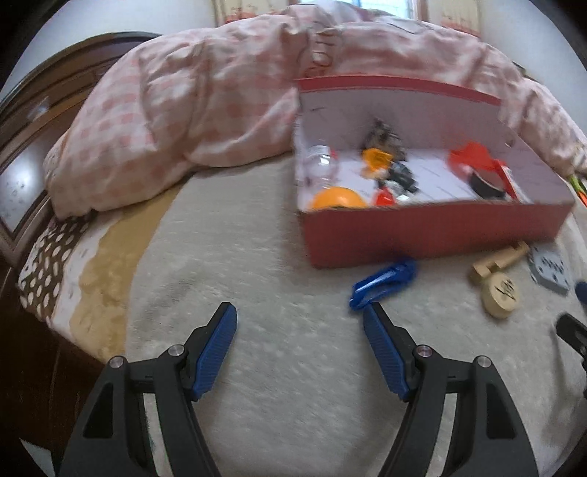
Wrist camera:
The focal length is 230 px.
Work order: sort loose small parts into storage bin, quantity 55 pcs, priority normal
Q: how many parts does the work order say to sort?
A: The work order says to sort 55 pcs.
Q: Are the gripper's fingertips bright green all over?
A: No, the fingertips are blue.
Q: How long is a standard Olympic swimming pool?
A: An Olympic swimming pool is 50 metres long.
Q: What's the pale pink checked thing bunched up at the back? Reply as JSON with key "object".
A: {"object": "quilt"}
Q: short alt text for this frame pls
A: Gripper over small items on a bed
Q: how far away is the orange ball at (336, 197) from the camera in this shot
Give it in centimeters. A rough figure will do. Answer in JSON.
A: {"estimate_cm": 13}
